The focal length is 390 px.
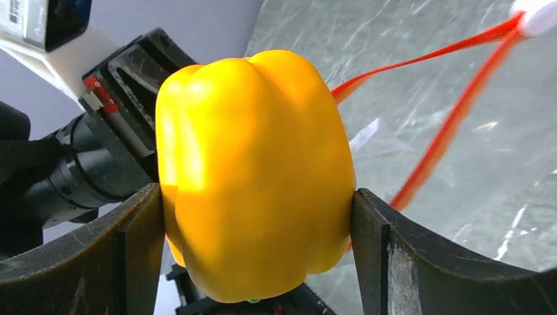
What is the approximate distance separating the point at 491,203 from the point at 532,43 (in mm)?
151

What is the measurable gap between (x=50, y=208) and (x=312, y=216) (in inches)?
7.50

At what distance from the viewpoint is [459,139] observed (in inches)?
15.57

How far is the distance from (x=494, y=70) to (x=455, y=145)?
0.08 metres

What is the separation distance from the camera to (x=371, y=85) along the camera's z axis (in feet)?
1.59

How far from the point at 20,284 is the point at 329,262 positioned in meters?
0.10

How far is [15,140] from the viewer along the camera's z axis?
22.0 centimetres

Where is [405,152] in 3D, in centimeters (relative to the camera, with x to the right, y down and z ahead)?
(14.2, -0.6, 44.0)

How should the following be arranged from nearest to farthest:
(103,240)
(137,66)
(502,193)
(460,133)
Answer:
(103,240)
(137,66)
(502,193)
(460,133)

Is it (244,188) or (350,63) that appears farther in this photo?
(350,63)

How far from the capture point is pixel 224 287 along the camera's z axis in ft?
0.43

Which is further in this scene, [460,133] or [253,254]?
[460,133]

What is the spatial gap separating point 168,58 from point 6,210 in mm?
141

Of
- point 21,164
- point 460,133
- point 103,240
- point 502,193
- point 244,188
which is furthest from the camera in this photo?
point 460,133

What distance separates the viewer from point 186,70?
0.13m

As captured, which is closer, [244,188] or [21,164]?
[244,188]

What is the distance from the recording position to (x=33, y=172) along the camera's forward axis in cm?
23.7

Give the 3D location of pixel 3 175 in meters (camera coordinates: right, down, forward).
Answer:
(-0.152, 0.010, 0.215)

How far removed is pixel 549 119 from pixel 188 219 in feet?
1.13

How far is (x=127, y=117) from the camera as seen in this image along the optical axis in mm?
200

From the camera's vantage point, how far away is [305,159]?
12.9 cm

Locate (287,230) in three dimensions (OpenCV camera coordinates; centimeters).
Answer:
(0.3, 2.4, 12.8)

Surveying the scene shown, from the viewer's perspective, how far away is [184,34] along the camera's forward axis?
643 millimetres
